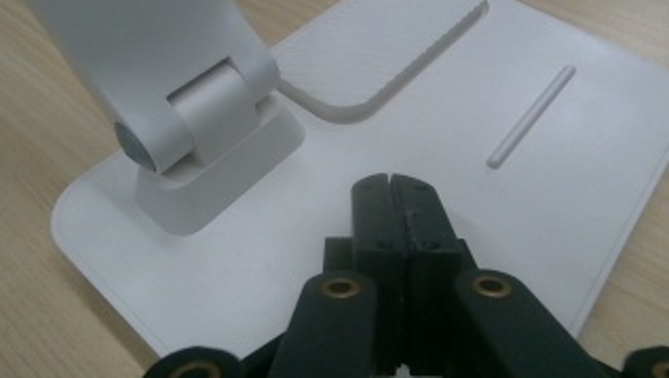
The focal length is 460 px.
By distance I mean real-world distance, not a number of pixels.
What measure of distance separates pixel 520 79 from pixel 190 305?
0.392ft

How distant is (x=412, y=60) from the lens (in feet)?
0.476

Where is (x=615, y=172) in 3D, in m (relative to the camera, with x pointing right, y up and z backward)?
(0.080, 0.005, -0.128)

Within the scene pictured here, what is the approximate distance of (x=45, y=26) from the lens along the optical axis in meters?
0.086

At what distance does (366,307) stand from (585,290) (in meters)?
0.073

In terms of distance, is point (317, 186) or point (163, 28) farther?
point (317, 186)

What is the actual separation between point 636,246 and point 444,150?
6.2cm

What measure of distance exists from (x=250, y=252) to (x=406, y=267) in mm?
49

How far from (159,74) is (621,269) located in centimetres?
12.8

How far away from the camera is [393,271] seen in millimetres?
74

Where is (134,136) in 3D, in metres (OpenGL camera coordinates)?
(-0.041, 0.011, -0.095)

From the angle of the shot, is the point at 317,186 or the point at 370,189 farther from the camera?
the point at 317,186

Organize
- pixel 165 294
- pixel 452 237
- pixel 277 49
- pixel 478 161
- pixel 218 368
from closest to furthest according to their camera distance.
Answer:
pixel 218 368
pixel 452 237
pixel 165 294
pixel 478 161
pixel 277 49

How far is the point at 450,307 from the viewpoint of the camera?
0.069 metres

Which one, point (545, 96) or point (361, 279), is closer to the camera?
point (361, 279)

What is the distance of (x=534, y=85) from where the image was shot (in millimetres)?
146

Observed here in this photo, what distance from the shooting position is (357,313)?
0.062m

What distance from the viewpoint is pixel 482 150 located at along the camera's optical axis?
5.13 inches

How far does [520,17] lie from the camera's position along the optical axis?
0.542 feet

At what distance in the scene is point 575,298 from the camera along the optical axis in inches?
4.21

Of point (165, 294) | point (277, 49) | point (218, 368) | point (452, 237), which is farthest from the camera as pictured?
point (277, 49)

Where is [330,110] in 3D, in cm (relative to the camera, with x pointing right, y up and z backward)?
(-0.1, 2.3, -13.3)

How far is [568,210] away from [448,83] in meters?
0.053
